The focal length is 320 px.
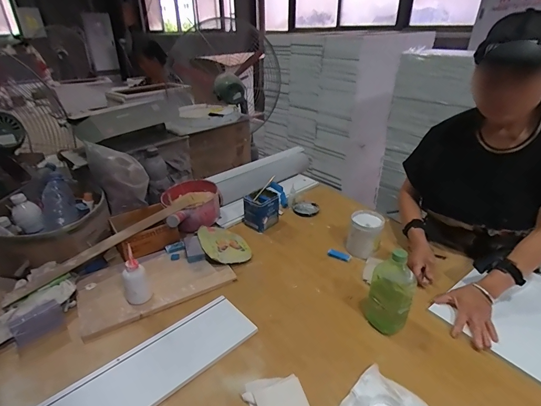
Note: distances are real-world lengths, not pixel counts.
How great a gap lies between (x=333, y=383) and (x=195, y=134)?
103.3 centimetres

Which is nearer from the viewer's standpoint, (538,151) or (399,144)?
(538,151)

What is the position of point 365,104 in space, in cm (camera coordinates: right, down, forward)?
(57.9, -59.7, 198.3)

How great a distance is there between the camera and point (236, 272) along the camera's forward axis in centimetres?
95.9

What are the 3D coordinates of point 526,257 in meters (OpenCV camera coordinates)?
(0.618, 0.132, 0.793)

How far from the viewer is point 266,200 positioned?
3.763 ft

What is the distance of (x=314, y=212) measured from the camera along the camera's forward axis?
4.108 feet

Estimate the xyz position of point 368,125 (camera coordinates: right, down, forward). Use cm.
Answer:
(62.1, -49.1, 205.7)

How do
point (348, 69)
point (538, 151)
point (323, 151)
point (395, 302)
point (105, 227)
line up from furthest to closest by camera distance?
point (323, 151) > point (348, 69) > point (105, 227) > point (538, 151) > point (395, 302)

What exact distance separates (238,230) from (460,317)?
2.334ft

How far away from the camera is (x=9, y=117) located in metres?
1.004

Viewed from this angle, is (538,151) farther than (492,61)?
Yes

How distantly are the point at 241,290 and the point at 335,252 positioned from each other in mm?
333

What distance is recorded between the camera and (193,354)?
71.6 cm

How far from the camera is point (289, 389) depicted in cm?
62.8

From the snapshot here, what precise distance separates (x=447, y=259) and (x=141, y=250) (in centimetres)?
95.7

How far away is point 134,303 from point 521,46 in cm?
105.0

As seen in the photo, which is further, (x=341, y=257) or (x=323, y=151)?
(x=323, y=151)

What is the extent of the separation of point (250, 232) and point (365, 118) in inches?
50.26

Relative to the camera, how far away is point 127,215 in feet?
3.477

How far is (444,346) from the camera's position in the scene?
752 millimetres

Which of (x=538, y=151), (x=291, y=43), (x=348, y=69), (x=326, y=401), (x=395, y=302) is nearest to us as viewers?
(x=326, y=401)

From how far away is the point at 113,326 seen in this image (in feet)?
2.538
